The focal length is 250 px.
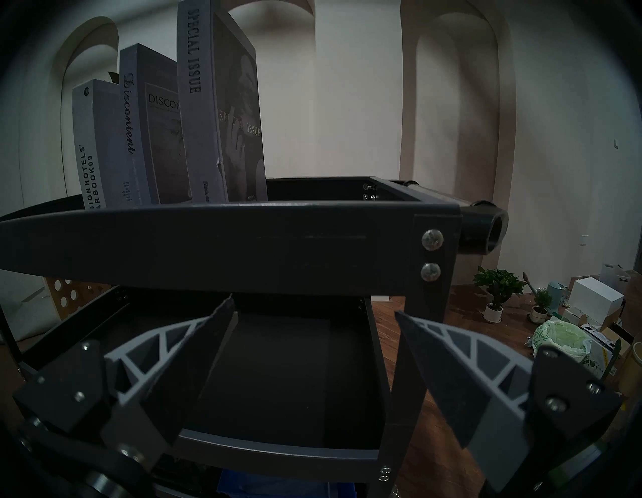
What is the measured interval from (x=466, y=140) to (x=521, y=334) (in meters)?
1.297

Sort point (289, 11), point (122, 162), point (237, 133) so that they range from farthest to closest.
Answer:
point (289, 11)
point (122, 162)
point (237, 133)

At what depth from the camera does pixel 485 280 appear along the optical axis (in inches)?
60.20

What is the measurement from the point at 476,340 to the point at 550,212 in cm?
218.9

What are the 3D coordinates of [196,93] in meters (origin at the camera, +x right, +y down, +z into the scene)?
(-0.120, -0.155, 0.221)

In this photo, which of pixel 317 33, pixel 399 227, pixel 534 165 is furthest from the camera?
pixel 534 165

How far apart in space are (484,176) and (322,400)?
189.4 centimetres

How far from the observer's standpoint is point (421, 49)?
1379mm

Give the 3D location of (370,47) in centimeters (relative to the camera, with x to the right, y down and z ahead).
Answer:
(29.8, -113.6, 123.1)

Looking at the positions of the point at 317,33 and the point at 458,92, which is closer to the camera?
the point at 317,33

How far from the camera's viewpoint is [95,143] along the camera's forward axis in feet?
0.853

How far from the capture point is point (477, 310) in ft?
4.975

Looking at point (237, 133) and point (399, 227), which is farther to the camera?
point (237, 133)

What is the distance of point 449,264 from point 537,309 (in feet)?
5.888

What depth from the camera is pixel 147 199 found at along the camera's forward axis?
10.71 inches

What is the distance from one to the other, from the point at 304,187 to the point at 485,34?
203.0cm

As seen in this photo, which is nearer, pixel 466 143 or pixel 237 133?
pixel 237 133

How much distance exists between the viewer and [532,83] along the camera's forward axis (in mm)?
1240

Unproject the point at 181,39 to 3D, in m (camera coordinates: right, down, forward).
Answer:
(-0.137, -0.212, 0.202)

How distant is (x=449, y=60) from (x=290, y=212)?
6.487 feet

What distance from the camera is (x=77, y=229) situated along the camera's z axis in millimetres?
150

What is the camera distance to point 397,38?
3.964ft

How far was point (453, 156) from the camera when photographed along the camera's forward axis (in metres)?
1.589
